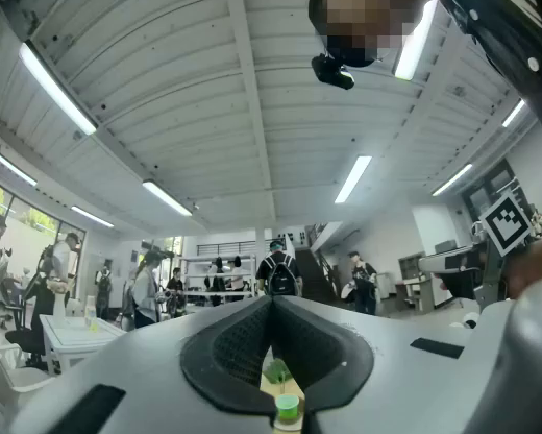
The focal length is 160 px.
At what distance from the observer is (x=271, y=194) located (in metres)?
2.789

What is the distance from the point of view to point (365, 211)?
13.465ft

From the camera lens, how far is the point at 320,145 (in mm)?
2049

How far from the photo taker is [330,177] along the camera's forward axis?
8.969 feet

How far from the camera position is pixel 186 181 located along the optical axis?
2.451 m

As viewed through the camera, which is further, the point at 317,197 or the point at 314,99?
the point at 317,197

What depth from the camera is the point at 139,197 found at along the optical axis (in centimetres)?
263.0

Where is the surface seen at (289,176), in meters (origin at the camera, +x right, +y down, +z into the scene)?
(0.314, -0.692, 2.655)

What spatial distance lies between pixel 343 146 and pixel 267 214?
2.392m

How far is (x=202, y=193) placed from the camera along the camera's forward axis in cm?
284.6

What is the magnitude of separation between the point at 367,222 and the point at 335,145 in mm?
3506

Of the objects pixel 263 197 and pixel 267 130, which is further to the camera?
pixel 263 197

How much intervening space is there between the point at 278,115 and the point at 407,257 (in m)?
4.082

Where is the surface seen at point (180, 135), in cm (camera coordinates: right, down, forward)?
(-110.8, -101.7, 166.2)

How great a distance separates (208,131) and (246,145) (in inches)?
20.10

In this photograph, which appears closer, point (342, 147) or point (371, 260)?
point (342, 147)

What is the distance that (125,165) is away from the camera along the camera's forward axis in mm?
1644
